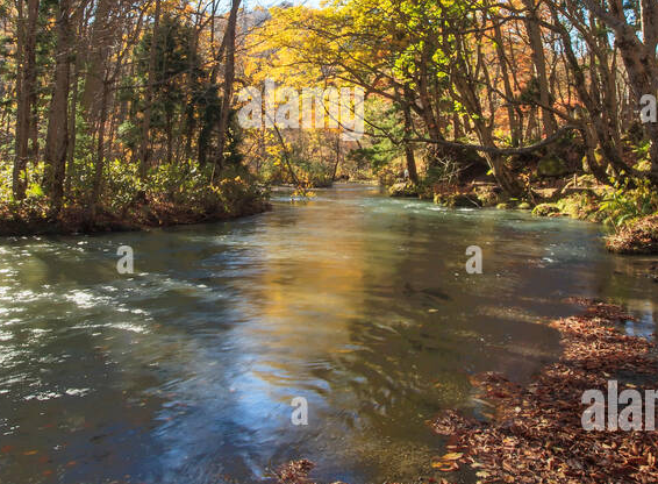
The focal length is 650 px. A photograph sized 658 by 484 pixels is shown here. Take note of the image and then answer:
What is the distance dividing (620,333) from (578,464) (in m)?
3.90

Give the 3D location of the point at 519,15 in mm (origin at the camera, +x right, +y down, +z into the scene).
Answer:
(3524, -4244, 11796)

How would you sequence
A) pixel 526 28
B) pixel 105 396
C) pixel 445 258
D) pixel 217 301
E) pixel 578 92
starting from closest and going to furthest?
1. pixel 105 396
2. pixel 217 301
3. pixel 445 258
4. pixel 578 92
5. pixel 526 28

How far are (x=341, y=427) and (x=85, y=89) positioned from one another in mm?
18193

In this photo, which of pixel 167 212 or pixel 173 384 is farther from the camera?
pixel 167 212

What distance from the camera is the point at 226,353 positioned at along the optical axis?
718 cm

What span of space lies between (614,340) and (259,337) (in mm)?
3987

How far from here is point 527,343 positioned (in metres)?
7.55

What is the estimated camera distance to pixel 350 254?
48.2ft

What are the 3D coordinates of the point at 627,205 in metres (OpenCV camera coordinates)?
(7.61, -1.03, 16.98)

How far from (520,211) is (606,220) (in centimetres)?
657

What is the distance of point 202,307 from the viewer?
9290 millimetres

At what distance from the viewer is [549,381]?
6.18m

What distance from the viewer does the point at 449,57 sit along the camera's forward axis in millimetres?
21708

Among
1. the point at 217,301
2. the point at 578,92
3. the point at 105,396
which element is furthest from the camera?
the point at 578,92

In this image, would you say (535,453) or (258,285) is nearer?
(535,453)

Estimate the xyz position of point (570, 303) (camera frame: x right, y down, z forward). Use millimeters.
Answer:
(3437, 815, 9635)

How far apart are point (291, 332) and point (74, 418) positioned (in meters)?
3.25

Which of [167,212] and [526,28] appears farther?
[526,28]

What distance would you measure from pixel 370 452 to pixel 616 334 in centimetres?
433

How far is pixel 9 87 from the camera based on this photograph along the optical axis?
2718cm

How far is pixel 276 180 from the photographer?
3900cm

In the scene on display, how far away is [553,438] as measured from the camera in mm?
4841
